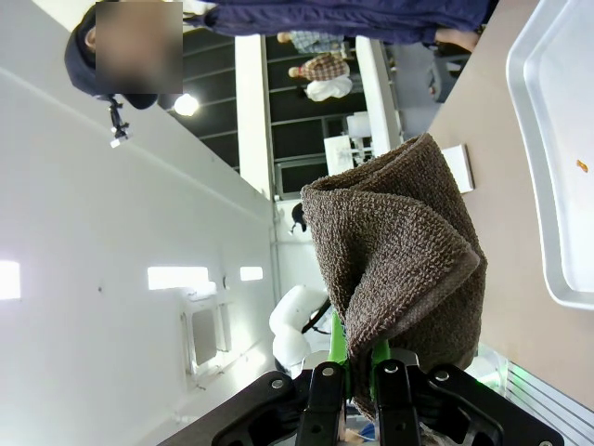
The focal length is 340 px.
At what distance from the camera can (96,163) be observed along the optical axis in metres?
1.994

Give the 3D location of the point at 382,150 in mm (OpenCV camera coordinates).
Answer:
(551, -506, 1973)

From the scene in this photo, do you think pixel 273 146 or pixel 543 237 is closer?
pixel 543 237

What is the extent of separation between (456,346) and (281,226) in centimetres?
631.5

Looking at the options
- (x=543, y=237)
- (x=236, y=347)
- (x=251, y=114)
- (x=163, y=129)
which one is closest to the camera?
(x=543, y=237)

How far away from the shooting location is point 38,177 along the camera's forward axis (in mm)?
1487

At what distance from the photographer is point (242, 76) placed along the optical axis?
6.244m

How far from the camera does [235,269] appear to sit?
4.265m

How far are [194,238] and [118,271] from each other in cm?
124.8

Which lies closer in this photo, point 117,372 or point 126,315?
point 117,372

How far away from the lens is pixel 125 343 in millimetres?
2051

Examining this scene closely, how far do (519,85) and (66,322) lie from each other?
211.3 centimetres

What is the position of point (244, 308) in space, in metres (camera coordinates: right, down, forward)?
(-0.634, 0.992, 4.401)

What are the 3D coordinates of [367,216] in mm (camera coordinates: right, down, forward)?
(28, -6, 124)

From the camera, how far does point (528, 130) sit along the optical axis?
14.86 inches

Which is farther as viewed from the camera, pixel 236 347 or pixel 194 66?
pixel 194 66

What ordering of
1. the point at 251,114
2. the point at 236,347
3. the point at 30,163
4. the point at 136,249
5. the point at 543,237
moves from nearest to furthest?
the point at 543,237, the point at 30,163, the point at 136,249, the point at 236,347, the point at 251,114

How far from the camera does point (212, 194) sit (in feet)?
12.807

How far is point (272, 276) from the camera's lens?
5.970 metres

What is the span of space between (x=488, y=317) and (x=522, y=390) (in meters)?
0.271

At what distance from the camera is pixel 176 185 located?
3092mm

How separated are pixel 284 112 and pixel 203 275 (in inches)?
174.87

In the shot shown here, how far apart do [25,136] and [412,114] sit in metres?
3.821
